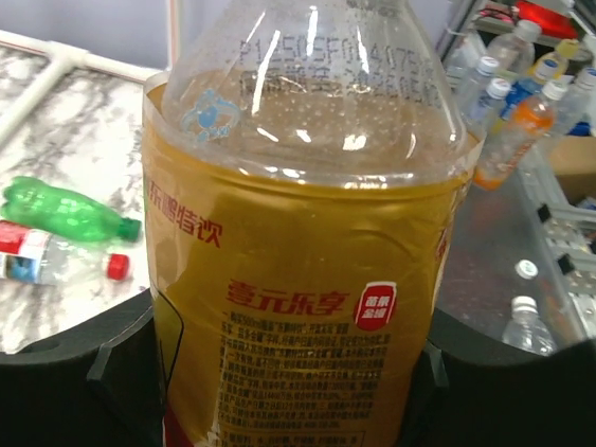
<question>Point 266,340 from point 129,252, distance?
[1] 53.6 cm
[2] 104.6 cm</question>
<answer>1</answer>
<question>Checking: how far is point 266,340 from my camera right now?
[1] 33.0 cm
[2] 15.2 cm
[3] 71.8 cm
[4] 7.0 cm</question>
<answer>4</answer>
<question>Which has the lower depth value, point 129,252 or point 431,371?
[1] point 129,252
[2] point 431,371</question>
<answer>2</answer>
